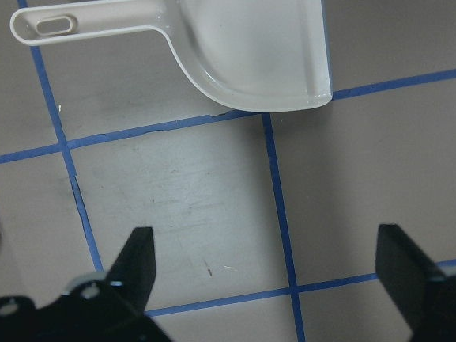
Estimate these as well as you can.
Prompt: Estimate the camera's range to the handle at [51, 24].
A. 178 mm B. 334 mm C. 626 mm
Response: B. 334 mm

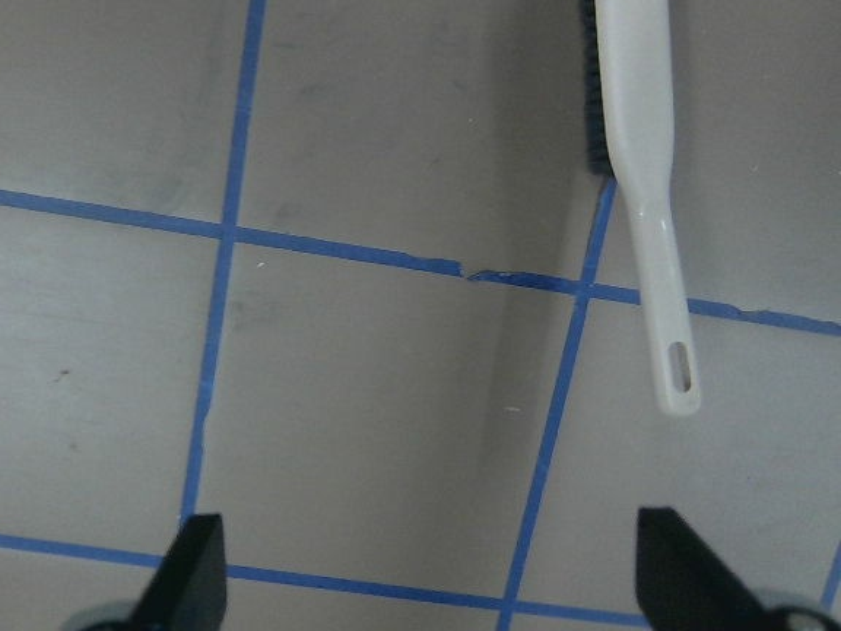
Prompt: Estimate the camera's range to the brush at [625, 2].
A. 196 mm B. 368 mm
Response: B. 368 mm

